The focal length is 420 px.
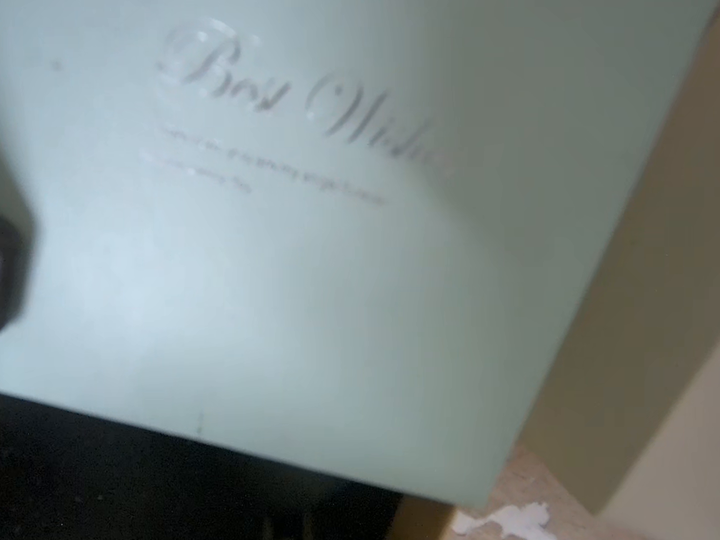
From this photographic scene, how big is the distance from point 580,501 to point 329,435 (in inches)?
1.91

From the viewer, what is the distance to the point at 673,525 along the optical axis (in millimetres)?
81

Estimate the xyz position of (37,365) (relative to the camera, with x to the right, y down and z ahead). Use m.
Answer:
(-0.046, 0.013, 0.053)

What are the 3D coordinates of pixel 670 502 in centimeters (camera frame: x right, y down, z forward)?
(5.1, 3.7, 8.0)

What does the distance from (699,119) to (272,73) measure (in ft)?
0.281

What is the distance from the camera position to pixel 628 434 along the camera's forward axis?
8.0 cm

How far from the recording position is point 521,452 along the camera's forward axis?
0.117 meters

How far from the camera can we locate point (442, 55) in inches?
2.25

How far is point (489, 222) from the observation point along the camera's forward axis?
0.063m

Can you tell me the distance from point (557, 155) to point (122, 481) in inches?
3.61

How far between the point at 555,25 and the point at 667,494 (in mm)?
71

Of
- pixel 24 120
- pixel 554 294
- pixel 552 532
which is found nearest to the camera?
pixel 24 120

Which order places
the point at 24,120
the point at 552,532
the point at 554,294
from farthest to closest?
the point at 552,532 > the point at 554,294 > the point at 24,120

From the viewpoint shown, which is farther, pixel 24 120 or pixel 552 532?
pixel 552 532

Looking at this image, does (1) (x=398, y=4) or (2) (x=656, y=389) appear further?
(2) (x=656, y=389)

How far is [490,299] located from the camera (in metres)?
0.065

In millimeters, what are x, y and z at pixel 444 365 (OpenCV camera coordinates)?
(12, 14, 66)

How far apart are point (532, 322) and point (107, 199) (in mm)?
62

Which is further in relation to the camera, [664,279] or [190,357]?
[664,279]

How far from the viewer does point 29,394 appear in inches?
2.10

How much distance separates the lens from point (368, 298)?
6.1cm

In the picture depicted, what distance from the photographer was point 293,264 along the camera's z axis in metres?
0.058
